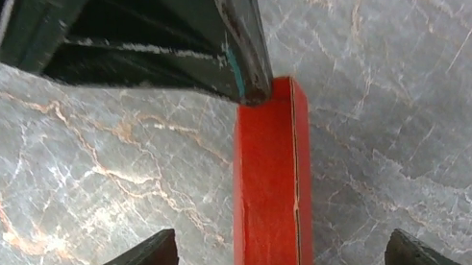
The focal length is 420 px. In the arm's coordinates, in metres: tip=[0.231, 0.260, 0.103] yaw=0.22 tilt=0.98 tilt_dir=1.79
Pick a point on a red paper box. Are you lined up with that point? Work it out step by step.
Red paper box: pixel (272, 247)
Where the gripper would land if lowered vertically: (281, 236)
Gap right in the picture ~ -0.003 m
Gap up in the picture ~ -0.004 m
Picture right, in the arm's axes = (cos(yaw), sin(yaw)) = (cos(0.22), sin(0.22)) = (0.976, 0.218)
Picture up, in the arm's axes = (-sin(yaw), cos(yaw)) = (-0.218, 0.976)
Move = gap right * picture right + gap up * picture up = -0.003 * (0.976, 0.218) + (-0.004) * (-0.218, 0.976) = (-0.002, -0.005) m
New position = tip + move = (0.231, 0.260) + (-0.002, -0.005) = (0.229, 0.255) m
Length of the move = sqrt((-0.002)**2 + (-0.005)**2) = 0.005 m
Lined up (within 0.02 m)? 0.005 < 0.02, so yes
